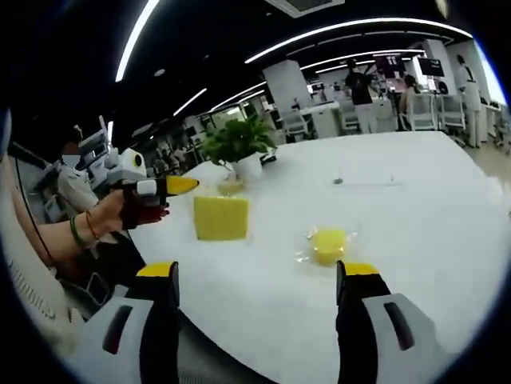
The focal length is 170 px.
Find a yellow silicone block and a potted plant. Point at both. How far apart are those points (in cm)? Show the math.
Yellow silicone block: at (220, 218), depth ≈ 23.8 cm
Potted plant: at (236, 144), depth ≈ 69.4 cm
Gap across the image ≈ 23.4 cm
Depth gap = 69.4 - 23.8 = 45.6 cm
Distance = sqrt(gap across the image^2 + depth gap^2) = sqrt(23.4^2 + 45.6^2) = 51.3 cm
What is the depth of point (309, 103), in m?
4.845
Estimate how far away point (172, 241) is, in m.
0.629
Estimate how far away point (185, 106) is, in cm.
494.4
